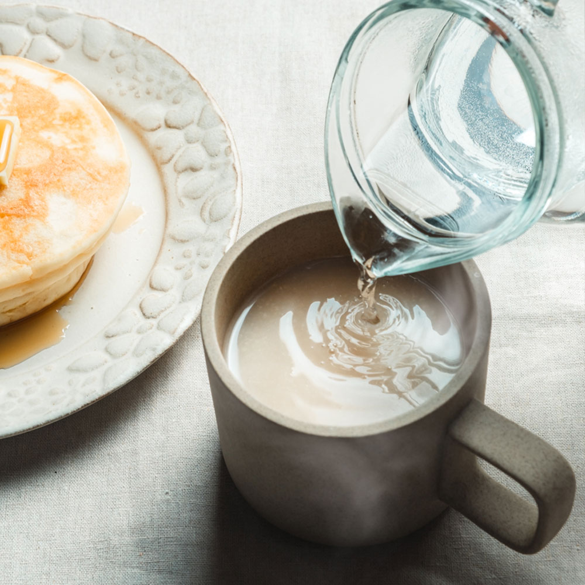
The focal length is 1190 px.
From where the picture was taken, the mug rim @ (322,428) is about three hundred fifty-three millimetres away.
From the image, the width of the mug rim @ (322,428) is estimated at eighty-six millimetres.
Seen from the camera, the mug handle lies at a depth of three hundred fifty millimetres.
